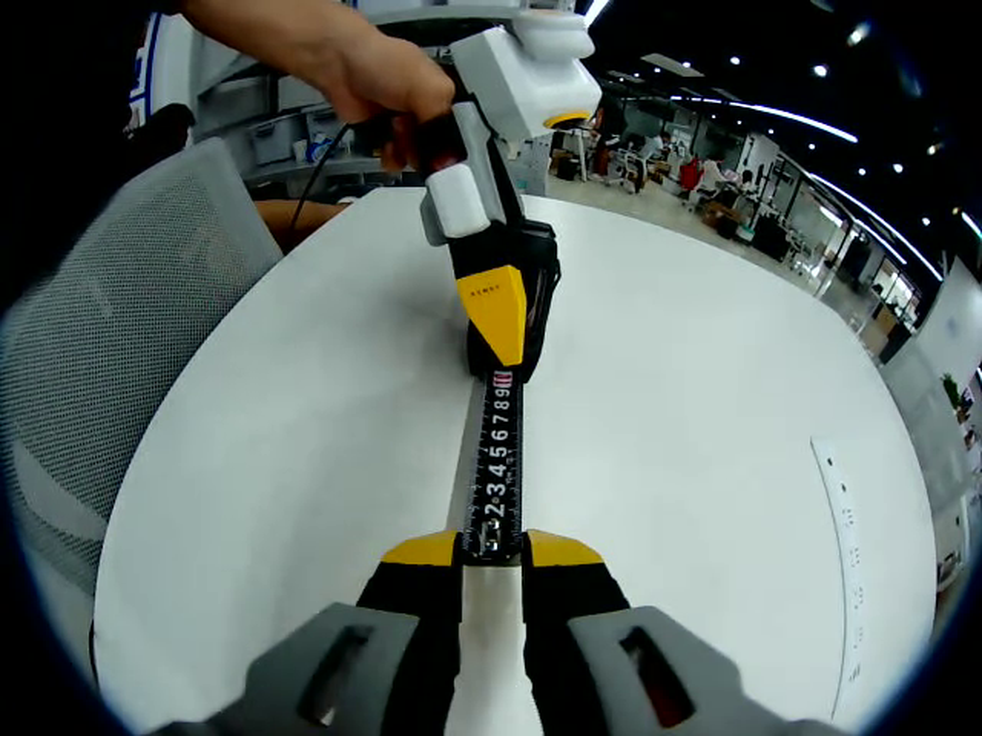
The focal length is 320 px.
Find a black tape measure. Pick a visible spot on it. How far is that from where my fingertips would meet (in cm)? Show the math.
Where the fingertips would meet: at (506, 528), depth ≈ 12.5 cm
Black tape measure: at (493, 529), depth ≈ 12.0 cm
Ahead = object depth - fingertip depth = 12.0 - 12.5 = -0.5 cm
Right of the fingertips ≈ -0.5 cm
Down from the fingertips ≈ -0.2 cm
Total distance = sqrt(ahead^2 + right^2 + down^2) = sqrt((-0.5)^2 + (-0.5)^2 + (-0.2)^2) = 0.7 cm
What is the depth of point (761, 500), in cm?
15.9
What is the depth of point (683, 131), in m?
3.540
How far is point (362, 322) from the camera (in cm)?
23.5
